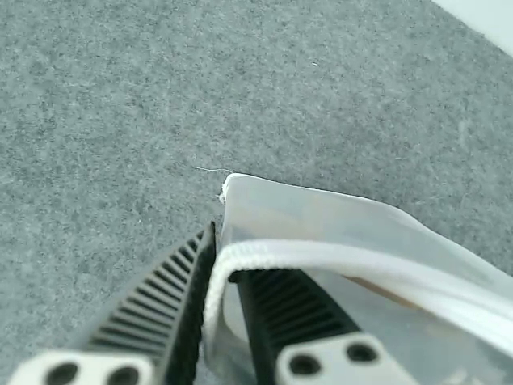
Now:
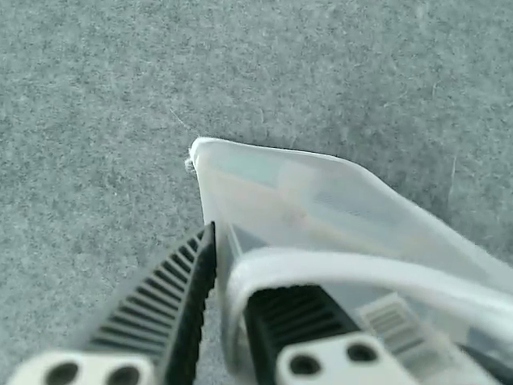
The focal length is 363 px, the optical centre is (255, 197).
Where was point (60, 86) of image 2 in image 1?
[113, 102]
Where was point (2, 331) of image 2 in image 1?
out of view
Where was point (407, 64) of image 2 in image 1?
[443, 170]
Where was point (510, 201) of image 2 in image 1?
hidden
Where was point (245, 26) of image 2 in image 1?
[304, 95]
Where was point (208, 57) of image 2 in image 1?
[262, 113]
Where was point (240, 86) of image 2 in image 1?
[286, 148]
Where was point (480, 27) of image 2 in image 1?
[512, 153]
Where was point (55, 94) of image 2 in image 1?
[107, 108]
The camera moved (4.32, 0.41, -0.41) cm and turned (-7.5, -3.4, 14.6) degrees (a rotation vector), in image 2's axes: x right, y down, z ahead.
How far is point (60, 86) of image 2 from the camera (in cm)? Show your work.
Match in image 1: (113, 102)
Lens distortion: small
Corrected for the turn = (113, 102) rotated by (7.5, 3.4, -14.6) degrees = (107, 90)
Disparity in x = 107 - 60 = 47 px
Pixels from centre = 107 - 255 = -148 px
Depth = (focal length × move right - pixels from centre × move ahead) / disparity = (363 × 4.32 - (-148) × (-0.41)) / 47 = (1568.16 - 60.68) / 47 = 1507.48 / 47 = 32.1 cm
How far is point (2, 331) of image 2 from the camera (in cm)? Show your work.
Match in image 1: out of view, so can't triangulate
Depth ≈ 27.9 cm
